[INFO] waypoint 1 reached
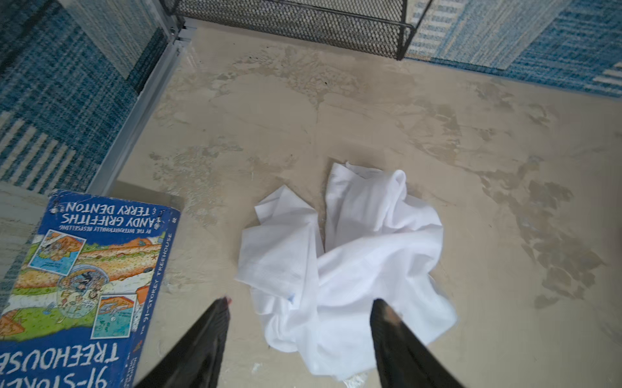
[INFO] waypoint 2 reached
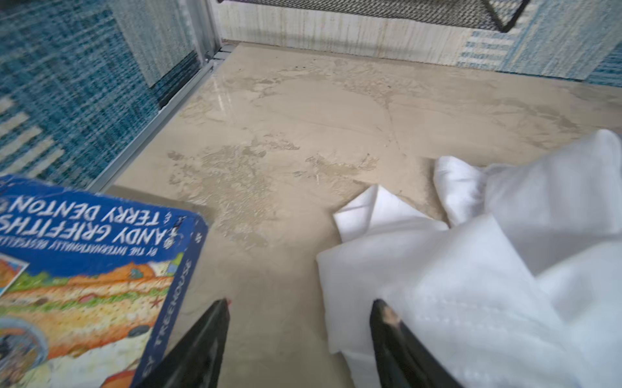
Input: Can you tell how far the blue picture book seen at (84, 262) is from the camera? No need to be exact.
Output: About 132 mm.
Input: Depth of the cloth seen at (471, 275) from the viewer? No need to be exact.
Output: About 89 mm.
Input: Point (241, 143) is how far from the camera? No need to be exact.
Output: About 238 mm.
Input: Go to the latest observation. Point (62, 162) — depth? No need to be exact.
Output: About 234 mm.
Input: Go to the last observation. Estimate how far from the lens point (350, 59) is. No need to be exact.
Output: About 357 mm.
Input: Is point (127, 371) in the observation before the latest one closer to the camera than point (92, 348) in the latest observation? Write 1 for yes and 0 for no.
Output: 0
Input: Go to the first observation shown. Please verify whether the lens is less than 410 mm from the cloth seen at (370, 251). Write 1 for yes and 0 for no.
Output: 1
